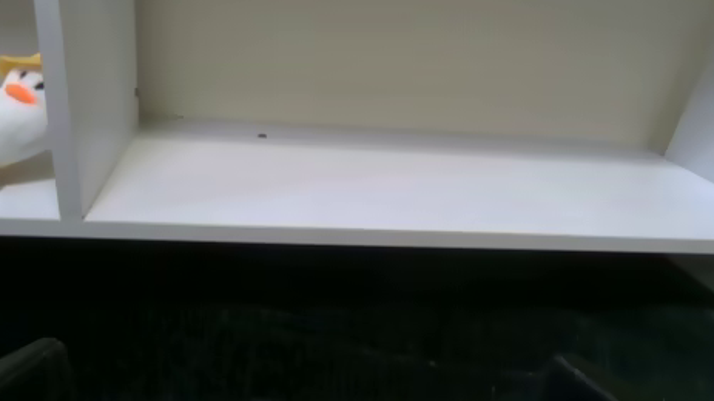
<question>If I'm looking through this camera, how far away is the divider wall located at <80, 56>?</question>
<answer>about 28.5 cm</answer>
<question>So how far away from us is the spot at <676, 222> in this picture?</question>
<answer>about 40.3 cm</answer>
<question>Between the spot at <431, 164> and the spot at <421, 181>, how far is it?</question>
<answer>about 3.9 cm</answer>
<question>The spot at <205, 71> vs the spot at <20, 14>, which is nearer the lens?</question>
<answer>the spot at <20, 14></answer>
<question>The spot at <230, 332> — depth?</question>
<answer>about 35.7 cm</answer>
